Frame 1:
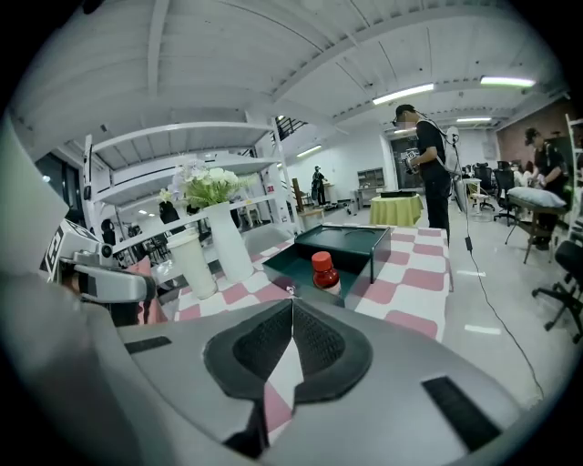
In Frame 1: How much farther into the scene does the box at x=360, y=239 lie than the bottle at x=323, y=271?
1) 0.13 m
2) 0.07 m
1
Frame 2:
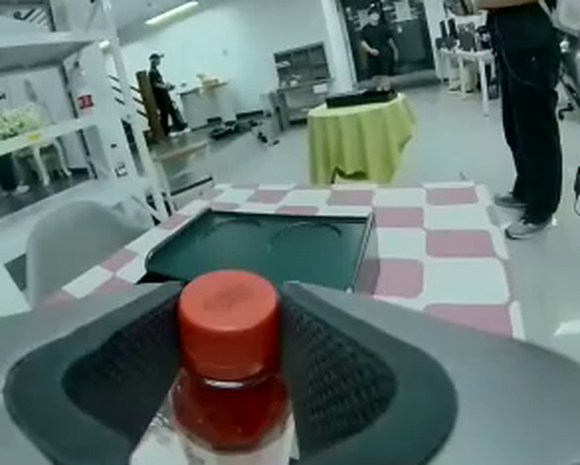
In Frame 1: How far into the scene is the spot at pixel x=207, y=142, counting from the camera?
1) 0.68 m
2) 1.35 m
2
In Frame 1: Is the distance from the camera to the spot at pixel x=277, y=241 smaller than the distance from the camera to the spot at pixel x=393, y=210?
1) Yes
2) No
1
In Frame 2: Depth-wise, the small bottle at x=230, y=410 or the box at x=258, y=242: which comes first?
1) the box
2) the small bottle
2
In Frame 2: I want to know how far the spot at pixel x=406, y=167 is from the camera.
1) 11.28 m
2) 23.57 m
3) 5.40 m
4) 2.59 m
4
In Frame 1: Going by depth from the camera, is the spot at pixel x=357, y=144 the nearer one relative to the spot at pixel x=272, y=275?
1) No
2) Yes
1
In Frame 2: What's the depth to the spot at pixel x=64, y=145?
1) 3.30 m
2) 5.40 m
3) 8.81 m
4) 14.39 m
1
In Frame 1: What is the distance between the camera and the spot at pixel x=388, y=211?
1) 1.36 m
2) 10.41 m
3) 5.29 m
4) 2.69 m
1
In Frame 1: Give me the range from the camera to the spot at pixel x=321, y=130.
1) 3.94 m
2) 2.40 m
1
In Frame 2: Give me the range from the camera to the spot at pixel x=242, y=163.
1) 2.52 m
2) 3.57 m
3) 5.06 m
2
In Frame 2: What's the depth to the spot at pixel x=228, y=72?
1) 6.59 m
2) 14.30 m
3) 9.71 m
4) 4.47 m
4
